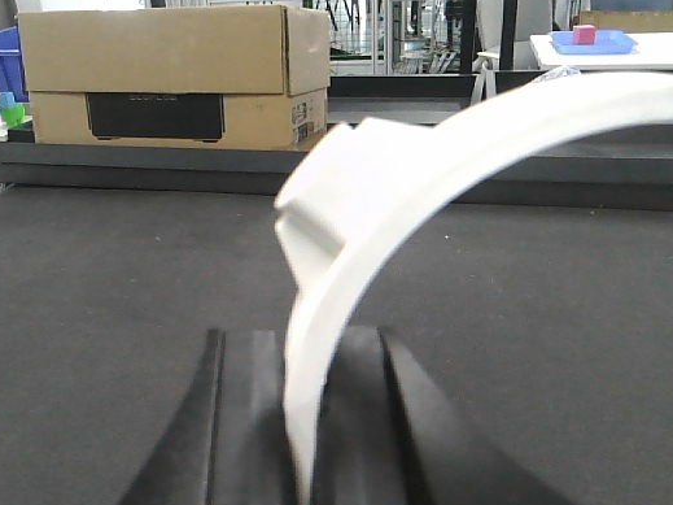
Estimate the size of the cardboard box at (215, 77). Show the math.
Real size: about 50.3 cm
Edges: (26, 77), (328, 77)
Size in pixels = 328 - 26 = 302 px
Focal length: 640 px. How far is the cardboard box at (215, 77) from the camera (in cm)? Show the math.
Distance from the camera = focal length * real size / size in pixels = 640 * 50.3 / 302 = 106.6 cm
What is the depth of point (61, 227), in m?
0.955
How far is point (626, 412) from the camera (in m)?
0.536
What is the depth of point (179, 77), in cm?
99.9
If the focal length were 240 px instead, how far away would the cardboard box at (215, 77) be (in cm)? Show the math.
Distance from the camera = focal length * real size / size in pixels = 240 * 50.3 / 302 = 40.0 cm
